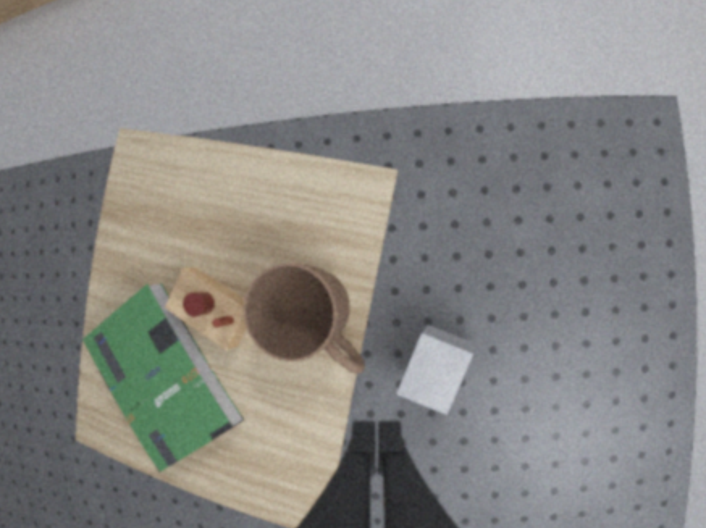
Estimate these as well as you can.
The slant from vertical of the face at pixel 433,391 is 90 degrees.
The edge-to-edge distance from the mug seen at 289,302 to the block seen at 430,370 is 1.4 in.
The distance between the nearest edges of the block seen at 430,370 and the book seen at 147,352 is 7.0 in.
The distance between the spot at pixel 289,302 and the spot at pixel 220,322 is 2.9 in.
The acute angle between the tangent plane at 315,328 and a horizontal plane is 0 degrees.
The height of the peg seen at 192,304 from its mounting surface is 0.9 in.
